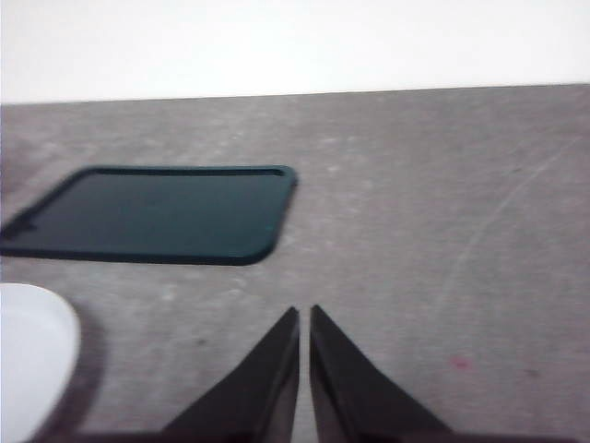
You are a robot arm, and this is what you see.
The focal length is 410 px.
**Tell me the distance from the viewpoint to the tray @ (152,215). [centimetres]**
~40.2 centimetres

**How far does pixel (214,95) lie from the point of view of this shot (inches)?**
~28.1 inches

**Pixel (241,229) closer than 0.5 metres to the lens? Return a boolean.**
true

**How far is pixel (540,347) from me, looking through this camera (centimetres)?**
~24.4 centimetres

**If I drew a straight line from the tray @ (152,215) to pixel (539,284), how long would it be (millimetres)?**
~332 millimetres

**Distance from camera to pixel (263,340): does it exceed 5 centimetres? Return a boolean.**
true

